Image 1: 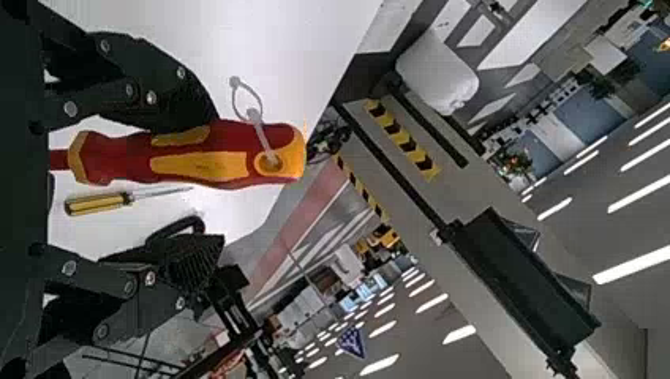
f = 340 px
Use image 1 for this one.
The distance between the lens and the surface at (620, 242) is 4.26m.
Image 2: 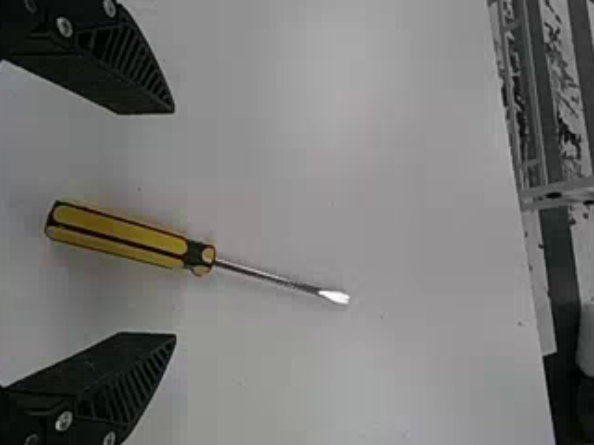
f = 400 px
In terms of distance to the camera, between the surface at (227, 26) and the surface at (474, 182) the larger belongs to the surface at (474, 182).
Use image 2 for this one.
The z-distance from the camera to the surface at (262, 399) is 0.24m.
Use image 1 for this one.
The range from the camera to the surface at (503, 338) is 2.59m.
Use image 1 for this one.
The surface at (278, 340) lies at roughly 8.92m from the camera.
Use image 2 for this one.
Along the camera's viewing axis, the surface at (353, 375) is 0.28m out.
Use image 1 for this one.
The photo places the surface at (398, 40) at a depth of 2.27m.
